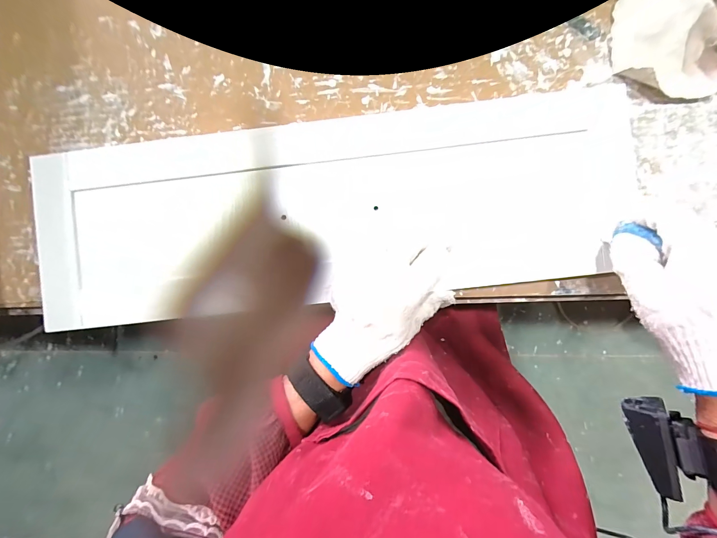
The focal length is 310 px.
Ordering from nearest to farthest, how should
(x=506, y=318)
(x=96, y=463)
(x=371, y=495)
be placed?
(x=371, y=495), (x=506, y=318), (x=96, y=463)

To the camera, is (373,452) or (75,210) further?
(75,210)

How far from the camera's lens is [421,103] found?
315 mm

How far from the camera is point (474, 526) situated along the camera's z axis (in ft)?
0.405

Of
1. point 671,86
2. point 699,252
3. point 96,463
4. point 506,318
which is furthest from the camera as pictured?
point 96,463

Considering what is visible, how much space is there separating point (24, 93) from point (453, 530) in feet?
1.728

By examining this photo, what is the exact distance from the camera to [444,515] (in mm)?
127

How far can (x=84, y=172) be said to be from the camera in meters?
0.306

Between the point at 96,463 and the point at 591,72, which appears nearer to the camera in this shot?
the point at 591,72

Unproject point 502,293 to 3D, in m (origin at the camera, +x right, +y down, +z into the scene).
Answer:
(0.147, 0.025, 0.315)

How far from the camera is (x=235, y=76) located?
1.050 ft

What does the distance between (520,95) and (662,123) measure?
0.142 metres

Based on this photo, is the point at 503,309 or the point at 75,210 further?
the point at 503,309

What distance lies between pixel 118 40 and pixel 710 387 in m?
0.593

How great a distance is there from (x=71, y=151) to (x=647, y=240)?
54.4 cm

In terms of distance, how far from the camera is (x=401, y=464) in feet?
0.479

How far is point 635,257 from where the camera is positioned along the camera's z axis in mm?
249

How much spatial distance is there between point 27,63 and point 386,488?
521 millimetres

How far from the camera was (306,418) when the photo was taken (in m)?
0.257

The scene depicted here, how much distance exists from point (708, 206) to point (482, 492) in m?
0.367

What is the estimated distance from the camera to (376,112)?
316 millimetres

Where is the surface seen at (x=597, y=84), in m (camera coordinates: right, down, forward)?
(0.239, -0.184, 0.308)

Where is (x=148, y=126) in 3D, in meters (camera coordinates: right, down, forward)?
(-0.219, -0.149, 0.322)
